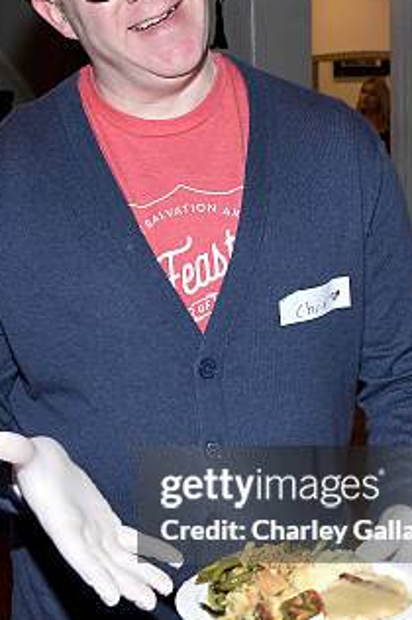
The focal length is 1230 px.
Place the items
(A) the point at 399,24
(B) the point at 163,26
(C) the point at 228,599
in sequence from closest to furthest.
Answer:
(C) the point at 228,599, (B) the point at 163,26, (A) the point at 399,24

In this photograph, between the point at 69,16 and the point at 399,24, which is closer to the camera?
the point at 69,16

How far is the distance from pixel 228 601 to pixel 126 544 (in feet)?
0.37

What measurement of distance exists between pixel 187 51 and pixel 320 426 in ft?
1.63

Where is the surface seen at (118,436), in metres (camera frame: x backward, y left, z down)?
(-1.51, 0.11, 0.15)

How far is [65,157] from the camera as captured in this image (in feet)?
5.09

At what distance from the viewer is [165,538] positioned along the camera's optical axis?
148 cm

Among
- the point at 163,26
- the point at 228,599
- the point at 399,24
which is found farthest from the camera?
the point at 399,24

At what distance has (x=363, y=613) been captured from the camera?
115cm

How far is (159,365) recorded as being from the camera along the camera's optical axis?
1.49 metres

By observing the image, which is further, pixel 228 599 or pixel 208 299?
pixel 208 299

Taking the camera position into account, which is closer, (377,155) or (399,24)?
(377,155)

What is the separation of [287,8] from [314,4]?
1.95 meters

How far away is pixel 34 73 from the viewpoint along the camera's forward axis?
609cm

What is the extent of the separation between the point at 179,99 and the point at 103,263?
245 millimetres

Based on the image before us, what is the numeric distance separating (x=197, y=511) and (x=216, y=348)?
20cm

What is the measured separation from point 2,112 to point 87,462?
13.9ft

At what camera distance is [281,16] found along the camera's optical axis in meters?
5.12

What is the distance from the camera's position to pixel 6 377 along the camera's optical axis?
157 cm

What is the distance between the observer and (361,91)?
6.51 m

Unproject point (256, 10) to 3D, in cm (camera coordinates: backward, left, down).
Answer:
(-501, -20, -122)

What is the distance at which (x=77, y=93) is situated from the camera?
1.62 m

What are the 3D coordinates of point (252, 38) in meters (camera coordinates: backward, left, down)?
(-5.01, -0.19, -1.11)
